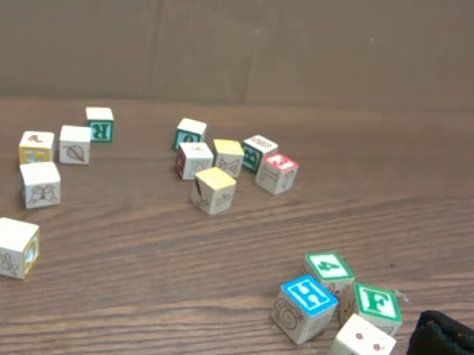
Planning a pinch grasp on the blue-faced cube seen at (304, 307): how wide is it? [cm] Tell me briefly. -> The real width of the blue-faced cube seen at (304, 307) is roughly 4.1 cm.
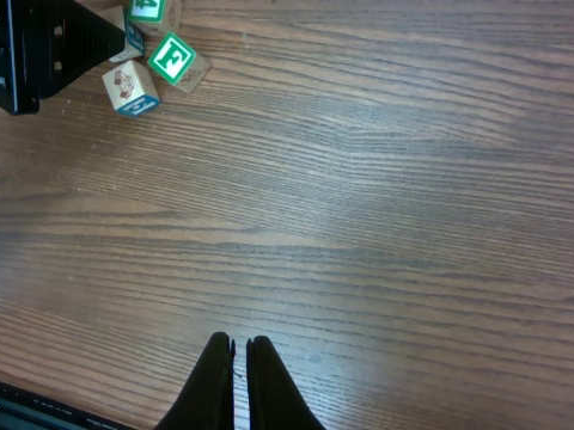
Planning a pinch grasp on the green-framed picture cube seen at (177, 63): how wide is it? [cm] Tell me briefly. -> The real width of the green-framed picture cube seen at (177, 63) is roughly 4.0 cm.
